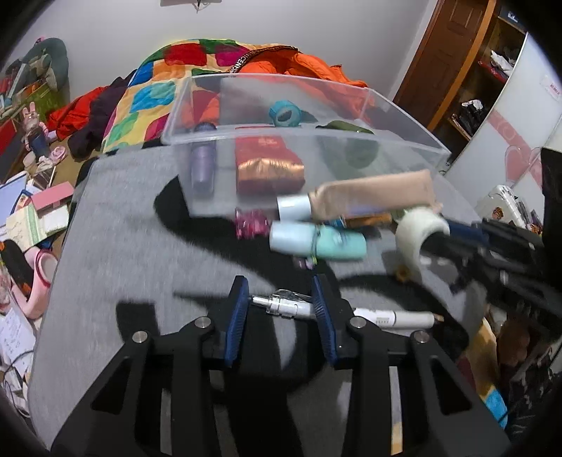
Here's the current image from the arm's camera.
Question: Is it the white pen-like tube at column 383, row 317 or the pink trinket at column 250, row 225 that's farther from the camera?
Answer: The pink trinket sits farther back.

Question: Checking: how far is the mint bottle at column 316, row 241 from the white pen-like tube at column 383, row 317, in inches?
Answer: ~2.7 inches

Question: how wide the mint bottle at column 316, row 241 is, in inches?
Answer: I'd estimate 0.9 inches.

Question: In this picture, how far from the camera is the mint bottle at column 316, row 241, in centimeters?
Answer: Close to 14.6 centimeters.

